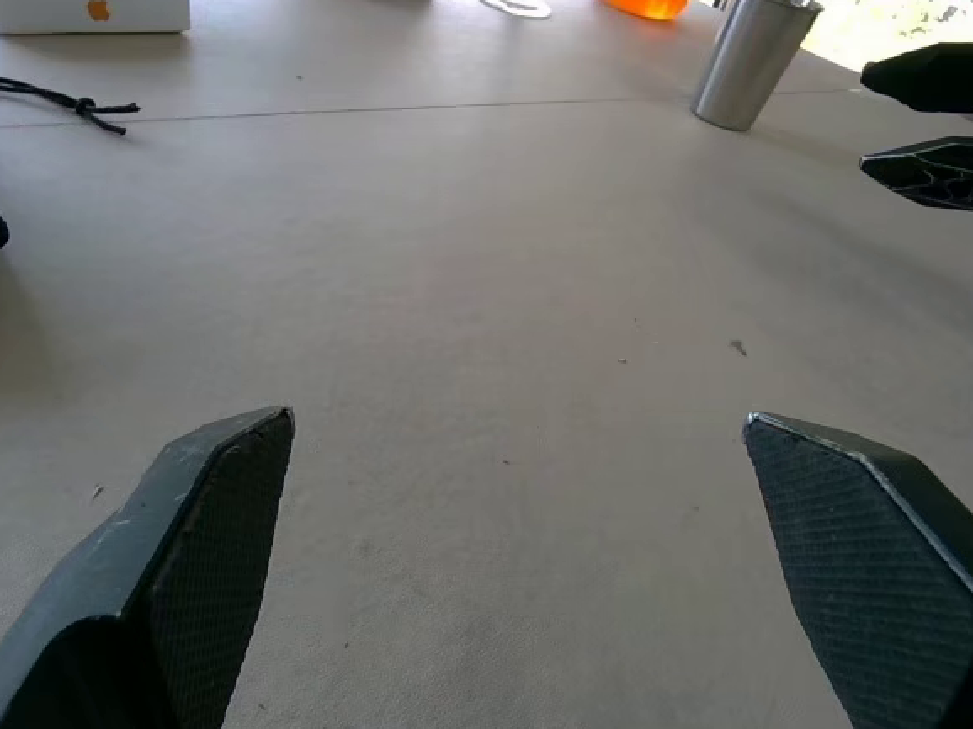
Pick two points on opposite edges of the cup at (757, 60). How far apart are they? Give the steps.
True size ≈ 5.1 cm
Opposite edges: (715, 45), (785, 70)
Size in pixels = √((785 − 715)² + (70 − 45)²) = 74 px
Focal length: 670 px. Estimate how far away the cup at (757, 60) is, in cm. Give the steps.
Depth = focal length × true size / size in pixels = 670 × 5.1 / 74 = 46.2 cm
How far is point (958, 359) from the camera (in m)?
0.304
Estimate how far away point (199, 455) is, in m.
0.075
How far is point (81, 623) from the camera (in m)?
0.056
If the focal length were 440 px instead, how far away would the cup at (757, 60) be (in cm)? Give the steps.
Depth = focal length × true size / size in pixels = 440 × 5.1 / 74 = 30.3 cm
